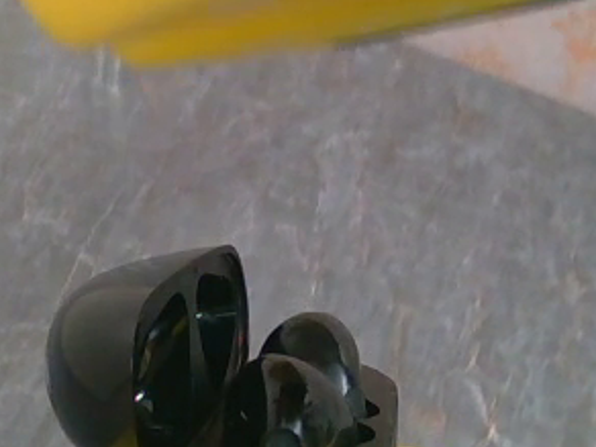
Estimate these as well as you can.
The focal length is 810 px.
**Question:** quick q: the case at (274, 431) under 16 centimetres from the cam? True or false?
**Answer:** true

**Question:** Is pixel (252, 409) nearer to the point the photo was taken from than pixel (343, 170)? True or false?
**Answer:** true

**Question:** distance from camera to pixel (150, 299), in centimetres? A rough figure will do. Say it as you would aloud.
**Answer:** eight centimetres

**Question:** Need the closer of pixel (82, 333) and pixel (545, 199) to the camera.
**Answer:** pixel (82, 333)

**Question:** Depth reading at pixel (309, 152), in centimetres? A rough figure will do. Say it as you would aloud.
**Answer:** fifty-two centimetres

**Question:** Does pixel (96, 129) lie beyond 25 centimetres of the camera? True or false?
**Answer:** true

